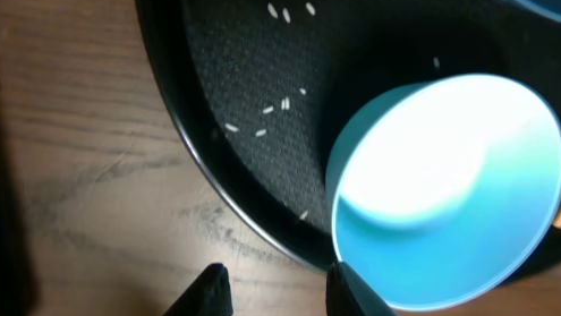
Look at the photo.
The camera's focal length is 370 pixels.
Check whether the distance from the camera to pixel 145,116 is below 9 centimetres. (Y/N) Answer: N.
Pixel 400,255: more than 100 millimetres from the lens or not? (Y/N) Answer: Y.
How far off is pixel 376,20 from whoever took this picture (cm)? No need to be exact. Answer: 18
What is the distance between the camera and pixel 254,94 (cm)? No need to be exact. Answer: 18
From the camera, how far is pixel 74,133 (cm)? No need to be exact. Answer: 17
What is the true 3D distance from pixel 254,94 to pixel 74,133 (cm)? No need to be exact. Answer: 9
